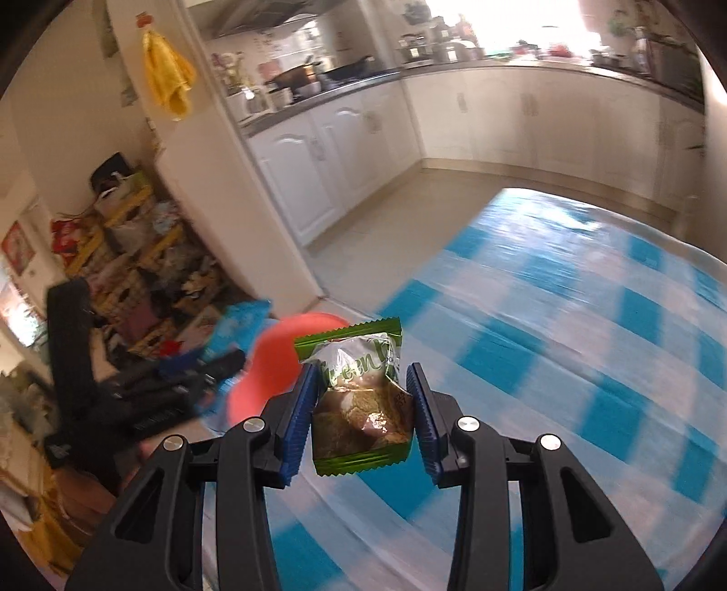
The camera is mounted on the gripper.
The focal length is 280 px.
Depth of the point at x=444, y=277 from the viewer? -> 0.9 feet
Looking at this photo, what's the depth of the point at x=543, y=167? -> 4.2 feet
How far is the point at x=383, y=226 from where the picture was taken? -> 4.9 feet
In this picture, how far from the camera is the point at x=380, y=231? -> 4.8 feet
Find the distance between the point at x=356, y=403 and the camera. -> 0.3 feet
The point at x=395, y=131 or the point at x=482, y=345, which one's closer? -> the point at x=482, y=345
